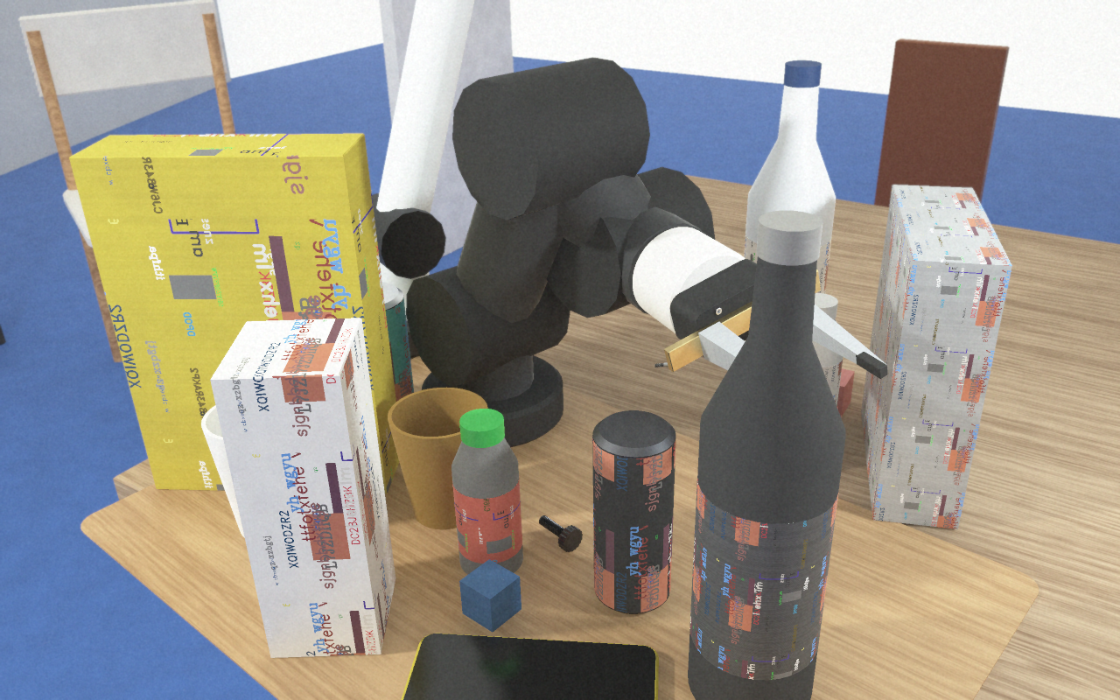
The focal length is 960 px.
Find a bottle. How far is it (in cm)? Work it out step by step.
Pixel: (486, 493)
Opposite edges: (481, 408), (490, 559)
Span in the image = √((490 − 481)² + (559 − 408)²) = 151 px
Physical span ≈ 10.9 cm
Distance from the camera = focal length × physical span / span in the image = 960 × 10.9 / 151 = 69.3 cm
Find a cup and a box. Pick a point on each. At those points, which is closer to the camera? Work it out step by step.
Cup: at (430, 452), depth ≈ 69.7 cm
Box: at (309, 484), depth ≈ 56.4 cm
Compare the depths: 56.4 < 69.7
Closer to the camera: box
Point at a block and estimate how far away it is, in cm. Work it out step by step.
Pixel: (491, 595)
Opposite edges: (466, 614), (515, 574)
Span in the image = √((515 − 466)² + (614 − 574)²) = 63 px
Physical span ≈ 4.4 cm
Distance from the camera = focal length × physical span / span in the image = 960 × 4.4 / 63 = 67.0 cm
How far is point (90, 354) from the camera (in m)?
2.53
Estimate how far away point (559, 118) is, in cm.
64.9
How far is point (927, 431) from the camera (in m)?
0.69
